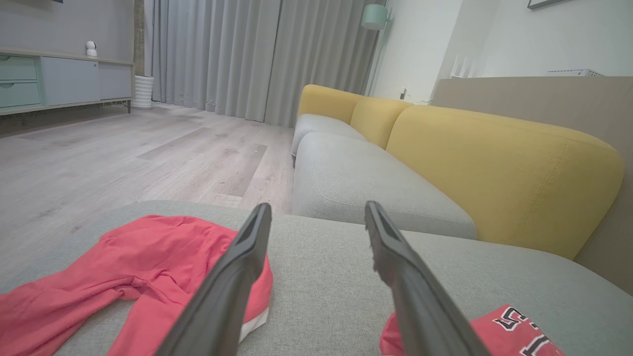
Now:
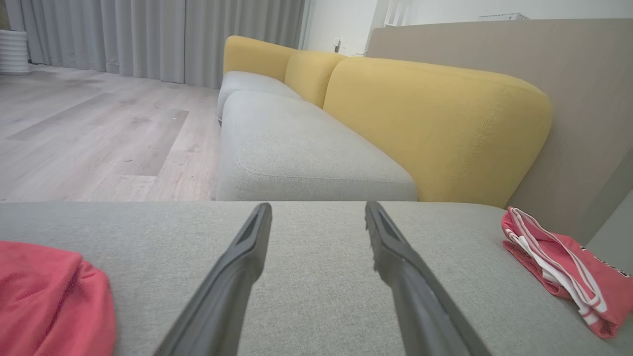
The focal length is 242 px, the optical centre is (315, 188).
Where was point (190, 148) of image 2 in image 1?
[267, 177]
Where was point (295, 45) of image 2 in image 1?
[362, 92]
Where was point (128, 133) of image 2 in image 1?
[221, 160]
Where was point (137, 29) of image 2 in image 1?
[233, 78]
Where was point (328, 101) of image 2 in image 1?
[391, 143]
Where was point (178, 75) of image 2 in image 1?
[259, 115]
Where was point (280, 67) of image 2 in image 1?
[347, 111]
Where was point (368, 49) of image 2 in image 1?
[433, 97]
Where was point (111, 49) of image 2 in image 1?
[211, 92]
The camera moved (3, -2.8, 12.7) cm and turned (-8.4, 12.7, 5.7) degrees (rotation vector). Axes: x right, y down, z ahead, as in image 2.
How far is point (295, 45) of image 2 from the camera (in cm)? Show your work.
Match in image 1: (362, 92)
Lens distortion: small
Corrected for the turn = (362, 92) rotated by (8.4, -12.7, -5.7) degrees = (297, 48)
Parallax in y = 48 − 45 = 3 px, too small to triangulate
Estimated depth ≈ 340.6 cm
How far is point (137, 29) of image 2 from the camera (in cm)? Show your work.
Match in image 1: (233, 78)
Lens distortion: too large to triangulate
Estimated depth ≈ 274.0 cm
